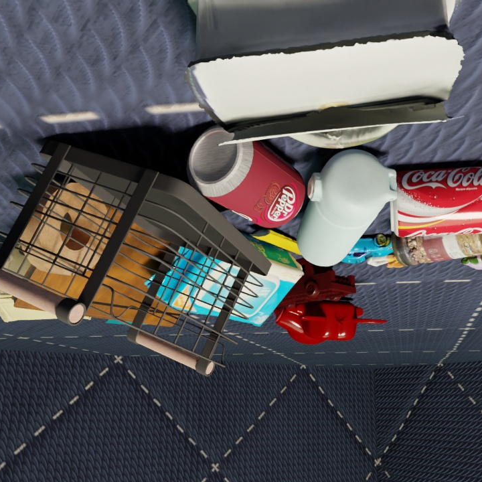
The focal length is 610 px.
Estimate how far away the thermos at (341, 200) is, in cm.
62.4
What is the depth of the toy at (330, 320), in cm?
109.6
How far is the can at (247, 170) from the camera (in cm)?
53.3
